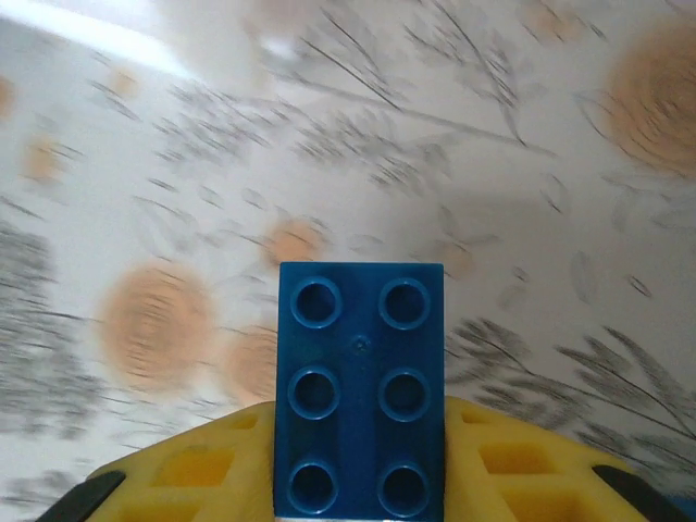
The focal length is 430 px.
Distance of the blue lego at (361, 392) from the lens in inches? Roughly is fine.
3
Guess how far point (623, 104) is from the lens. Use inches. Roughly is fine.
5
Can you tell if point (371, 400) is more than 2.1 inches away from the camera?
Yes
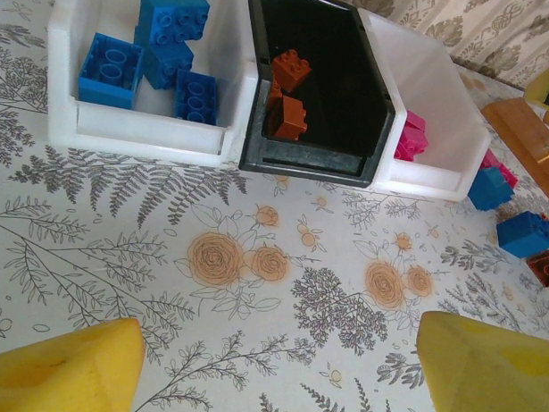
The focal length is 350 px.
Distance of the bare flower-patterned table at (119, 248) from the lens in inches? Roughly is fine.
9
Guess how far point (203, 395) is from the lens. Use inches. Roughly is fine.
8
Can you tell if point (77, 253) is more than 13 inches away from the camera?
No
